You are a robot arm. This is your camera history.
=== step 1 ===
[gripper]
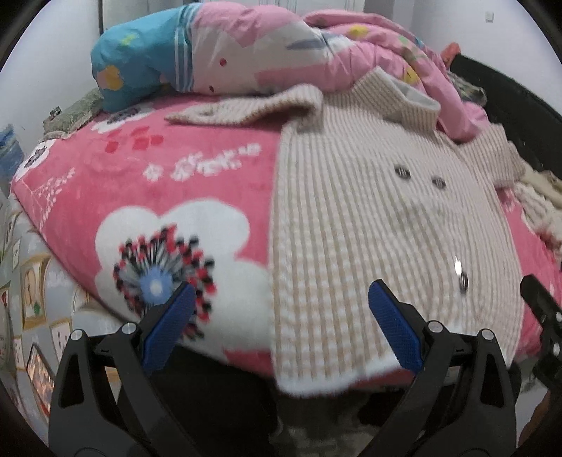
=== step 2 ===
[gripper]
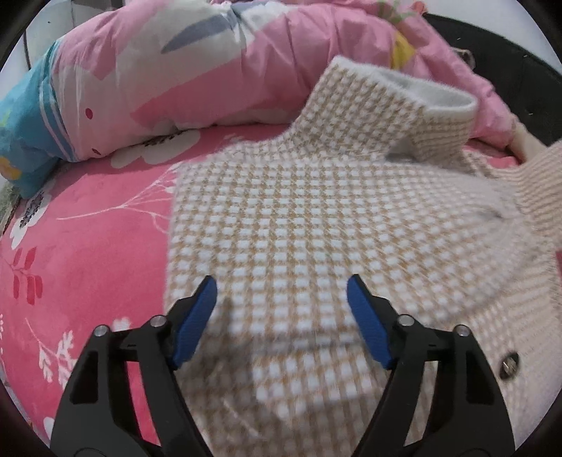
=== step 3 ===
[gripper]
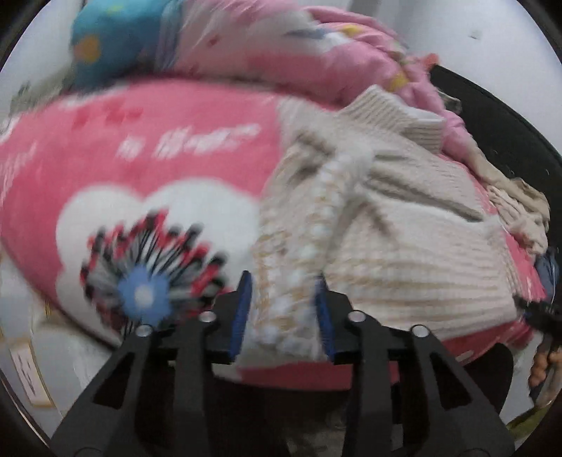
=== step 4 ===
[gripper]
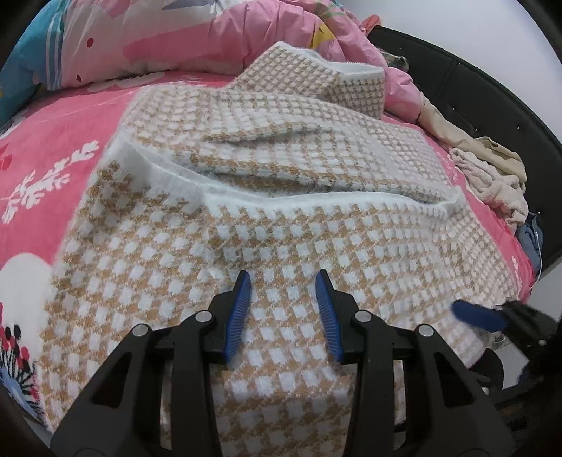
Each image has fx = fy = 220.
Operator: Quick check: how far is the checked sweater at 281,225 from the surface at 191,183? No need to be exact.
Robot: 6 centimetres
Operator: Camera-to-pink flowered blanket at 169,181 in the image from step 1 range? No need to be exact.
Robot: 26 centimetres
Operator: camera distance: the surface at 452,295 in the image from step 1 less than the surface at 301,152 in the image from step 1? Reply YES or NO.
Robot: YES
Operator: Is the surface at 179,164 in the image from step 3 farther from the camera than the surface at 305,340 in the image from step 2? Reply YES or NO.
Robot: YES
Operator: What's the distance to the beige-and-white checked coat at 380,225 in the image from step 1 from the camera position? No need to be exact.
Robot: 22 centimetres
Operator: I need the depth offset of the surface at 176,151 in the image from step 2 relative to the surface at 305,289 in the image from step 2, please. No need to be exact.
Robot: 14 centimetres
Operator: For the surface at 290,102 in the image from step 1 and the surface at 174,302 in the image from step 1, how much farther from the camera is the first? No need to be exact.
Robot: 23 centimetres
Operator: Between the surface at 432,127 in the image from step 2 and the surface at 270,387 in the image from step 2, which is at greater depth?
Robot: the surface at 432,127 in the image from step 2
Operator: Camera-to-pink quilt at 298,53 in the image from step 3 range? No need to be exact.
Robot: 37 centimetres
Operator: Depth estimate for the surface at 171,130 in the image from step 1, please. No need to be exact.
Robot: 36 centimetres
